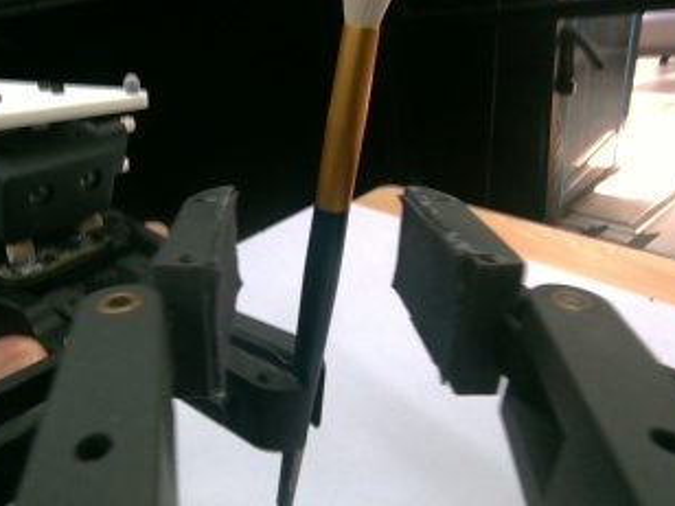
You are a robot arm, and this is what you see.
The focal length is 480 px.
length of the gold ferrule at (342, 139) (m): 0.034
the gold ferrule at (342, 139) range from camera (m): 0.090
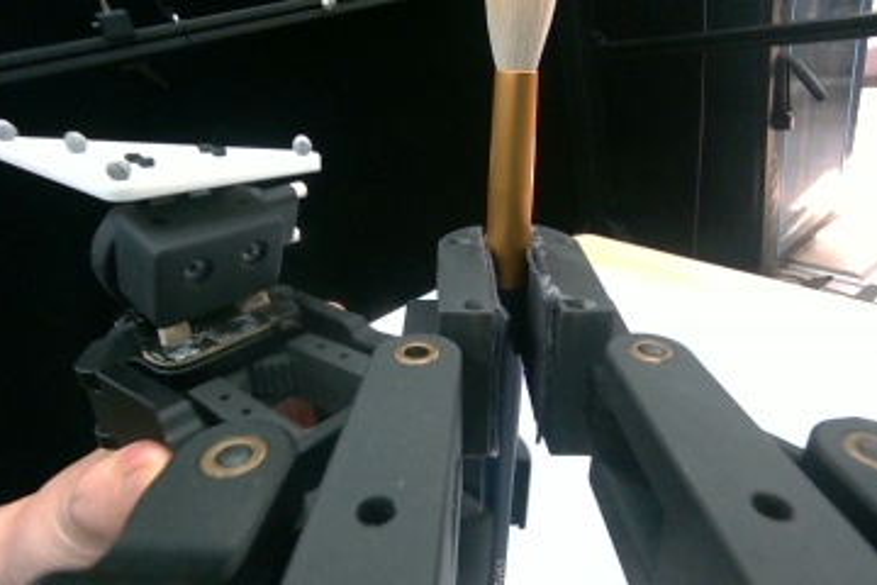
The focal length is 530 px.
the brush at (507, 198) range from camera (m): 0.103
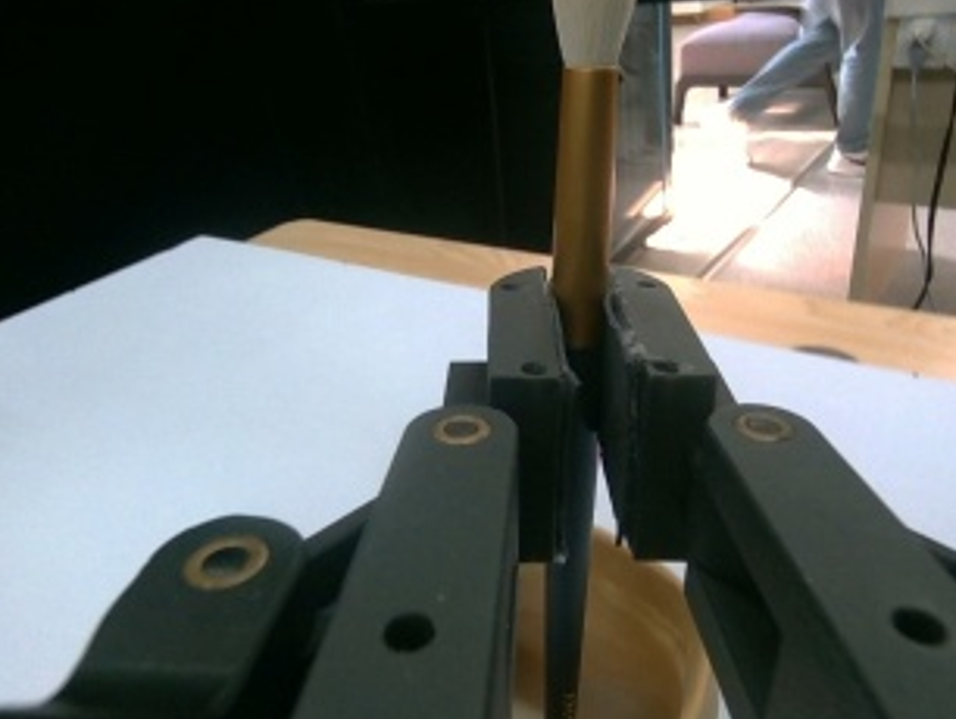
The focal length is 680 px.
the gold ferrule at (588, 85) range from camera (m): 0.098
